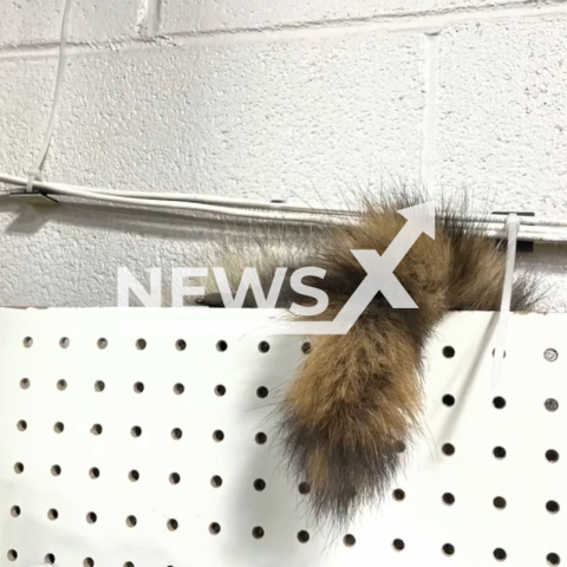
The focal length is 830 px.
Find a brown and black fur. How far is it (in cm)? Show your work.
Location: (378, 351)
Endpoints: (312, 507), (447, 204)
Span in the image = √((447 − 312)² + (507 − 204)²) = 332 px
True span ≈ 17.5 cm
Depth = focal length × true span / span in the image = 830 × 17.5 / 332 = 43.8 cm
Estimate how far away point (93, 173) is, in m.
0.630
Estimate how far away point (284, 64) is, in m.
0.606
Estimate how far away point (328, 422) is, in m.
0.424
